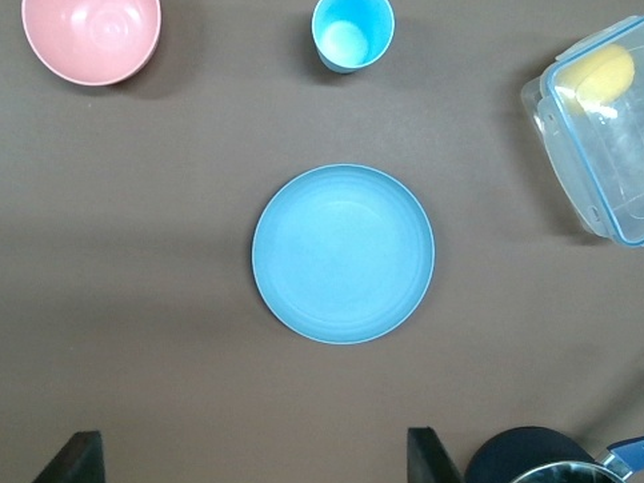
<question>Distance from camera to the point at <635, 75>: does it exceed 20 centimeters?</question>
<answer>yes</answer>
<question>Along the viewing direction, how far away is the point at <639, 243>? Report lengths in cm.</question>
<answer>54.3 centimeters</answer>
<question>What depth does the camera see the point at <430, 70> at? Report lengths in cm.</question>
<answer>57.3 centimeters</answer>
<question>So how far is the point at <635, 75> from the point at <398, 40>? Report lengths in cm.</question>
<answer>24.0 centimeters</answer>
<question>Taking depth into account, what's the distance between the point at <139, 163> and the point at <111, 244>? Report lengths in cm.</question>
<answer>9.7 centimeters</answer>
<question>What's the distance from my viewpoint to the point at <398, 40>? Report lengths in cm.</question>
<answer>56.7 centimeters</answer>
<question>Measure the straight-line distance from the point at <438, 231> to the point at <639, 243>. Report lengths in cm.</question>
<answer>20.0 centimeters</answer>
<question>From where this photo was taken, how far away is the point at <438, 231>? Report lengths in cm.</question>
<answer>59.6 centimeters</answer>
